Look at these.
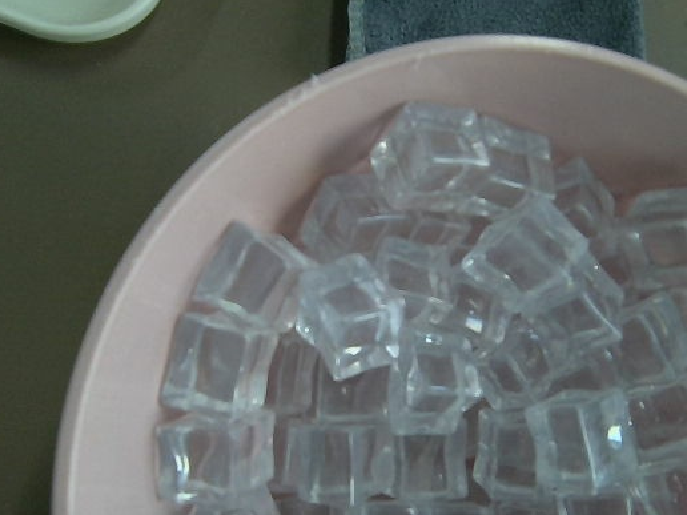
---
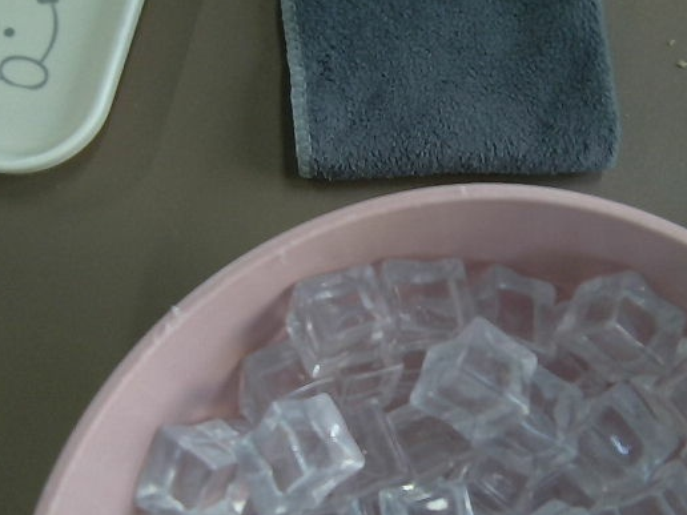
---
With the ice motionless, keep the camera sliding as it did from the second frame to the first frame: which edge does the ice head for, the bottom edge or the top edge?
the top edge
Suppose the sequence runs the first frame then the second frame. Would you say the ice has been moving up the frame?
no
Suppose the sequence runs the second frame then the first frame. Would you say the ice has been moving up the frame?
yes
